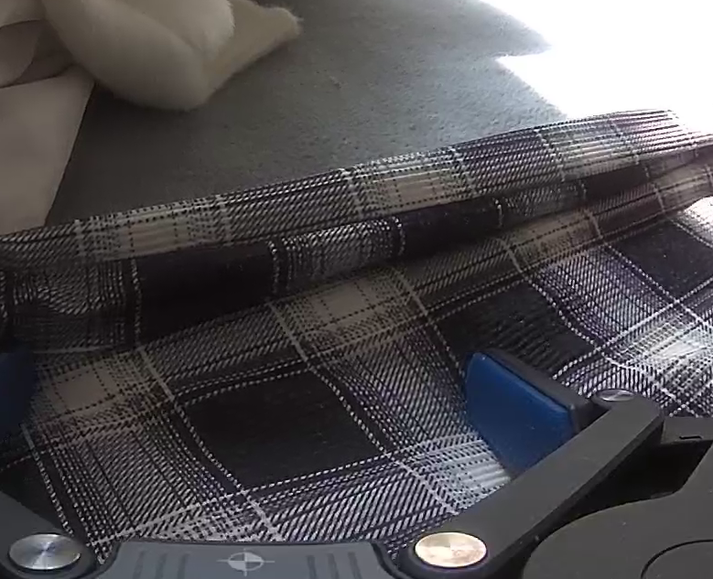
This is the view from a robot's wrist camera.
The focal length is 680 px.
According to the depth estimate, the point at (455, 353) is 153 millimeters from the camera.
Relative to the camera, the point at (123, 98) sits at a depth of 197 millimeters.
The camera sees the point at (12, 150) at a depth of 155 millimeters.
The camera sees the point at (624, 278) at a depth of 177 millimeters.
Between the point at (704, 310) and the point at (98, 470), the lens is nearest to the point at (98, 470).
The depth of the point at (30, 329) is 131 millimeters.
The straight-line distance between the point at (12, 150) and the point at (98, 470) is 88 millimeters.
